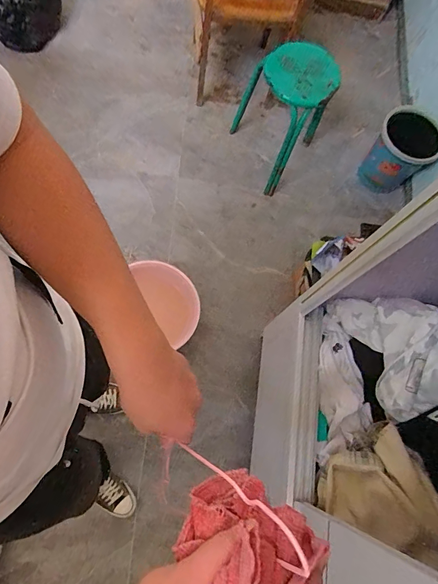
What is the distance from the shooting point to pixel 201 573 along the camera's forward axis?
0.266 metres

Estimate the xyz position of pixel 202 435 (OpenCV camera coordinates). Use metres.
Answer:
(-0.062, 0.539, 1.354)

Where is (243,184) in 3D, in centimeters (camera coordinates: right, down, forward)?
(10.1, -45.0, 164.9)

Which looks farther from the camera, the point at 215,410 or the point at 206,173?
the point at 206,173

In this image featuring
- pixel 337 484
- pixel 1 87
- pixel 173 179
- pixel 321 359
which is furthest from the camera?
pixel 173 179

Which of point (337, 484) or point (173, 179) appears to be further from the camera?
point (173, 179)

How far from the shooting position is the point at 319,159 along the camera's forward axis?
5.586ft

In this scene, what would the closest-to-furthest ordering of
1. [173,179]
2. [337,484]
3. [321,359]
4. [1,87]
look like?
[1,87] → [337,484] → [321,359] → [173,179]

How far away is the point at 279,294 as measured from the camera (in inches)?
57.55

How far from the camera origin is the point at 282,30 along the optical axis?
150.3 centimetres

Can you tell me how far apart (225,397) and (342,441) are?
53.4 cm

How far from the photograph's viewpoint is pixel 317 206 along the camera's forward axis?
1678 mm

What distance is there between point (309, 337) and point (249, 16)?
121.6 centimetres

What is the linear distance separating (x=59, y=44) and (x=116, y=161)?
0.650 meters

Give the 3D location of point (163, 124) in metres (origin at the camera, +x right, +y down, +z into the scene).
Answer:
(-0.253, -0.742, 1.720)

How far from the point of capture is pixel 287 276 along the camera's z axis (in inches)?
59.98

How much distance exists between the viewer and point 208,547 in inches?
11.11

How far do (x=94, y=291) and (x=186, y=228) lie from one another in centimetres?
122.6

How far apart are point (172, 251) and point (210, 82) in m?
0.812

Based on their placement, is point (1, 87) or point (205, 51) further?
point (205, 51)

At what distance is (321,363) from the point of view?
1.009m

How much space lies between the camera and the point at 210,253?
1555mm

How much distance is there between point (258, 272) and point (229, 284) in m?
0.125
